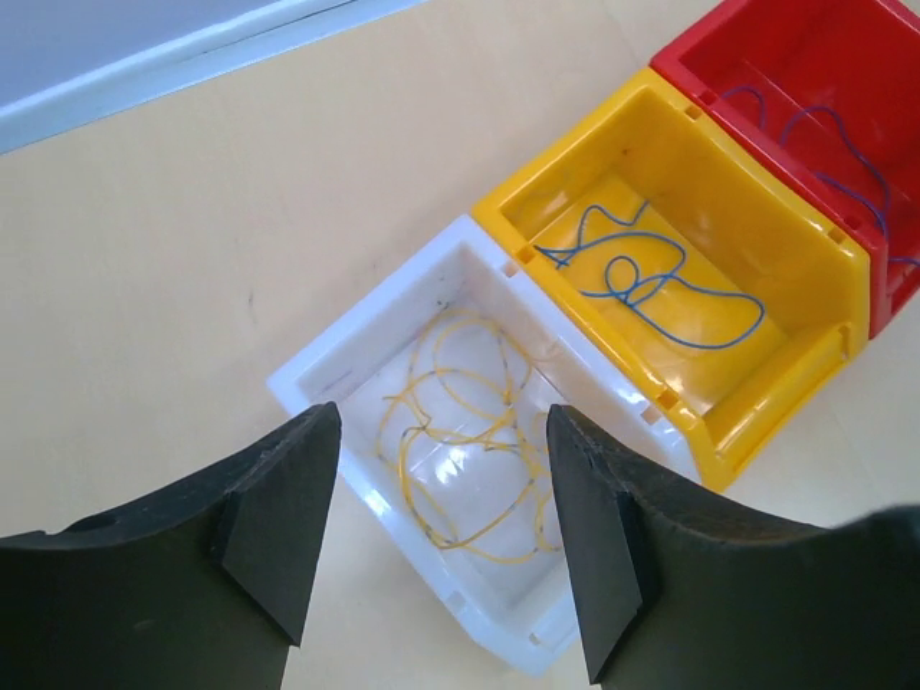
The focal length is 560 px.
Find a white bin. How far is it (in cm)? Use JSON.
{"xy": [515, 610], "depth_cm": 28.8}
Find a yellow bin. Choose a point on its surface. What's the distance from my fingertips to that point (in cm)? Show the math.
Where the fingertips would meet: at (441, 414), depth ≈ 14.9 cm
Yellow bin: at (752, 240), depth ≈ 29.1 cm
Forward = object depth − fingertip depth = 29.1 − 14.9 = 14.2 cm
Right of the fingertips ≈ 15.6 cm
Down from the fingertips ≈ -7.5 cm
Straight-line distance = √(forward² + right² + down²) = √(14.2² + 15.6² + (-7.5)²) = 22.4 cm
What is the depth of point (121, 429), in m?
0.32
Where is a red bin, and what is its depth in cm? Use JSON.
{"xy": [810, 79], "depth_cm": 34.2}
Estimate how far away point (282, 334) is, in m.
0.33
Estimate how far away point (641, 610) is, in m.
0.07
